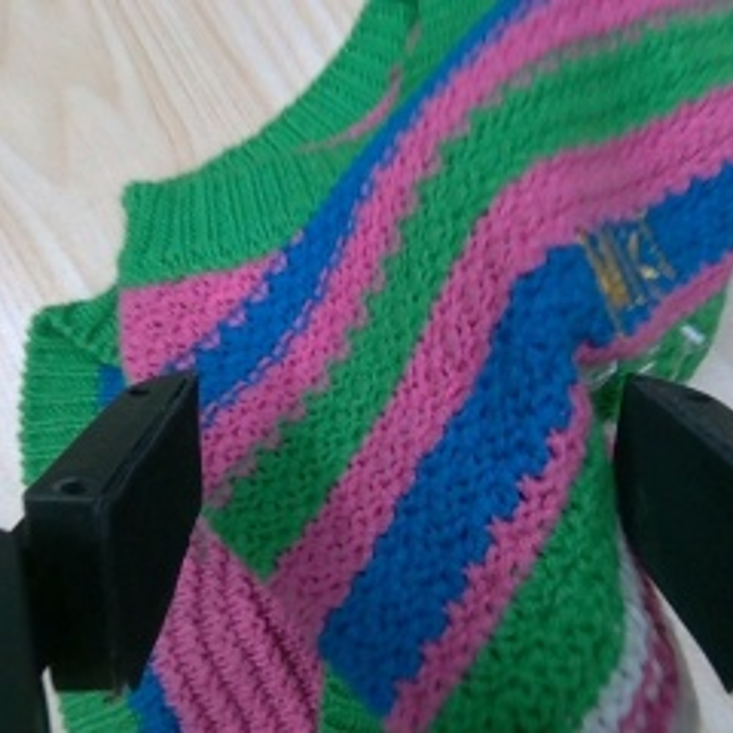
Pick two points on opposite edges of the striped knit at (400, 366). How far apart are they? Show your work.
True span ~ 13.3 cm
Endpoints: (25, 366), (694, 366)
Apparent span = 694 - 25 = 669 px
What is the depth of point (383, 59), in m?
0.16
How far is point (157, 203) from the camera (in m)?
0.14
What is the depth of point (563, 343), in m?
0.09
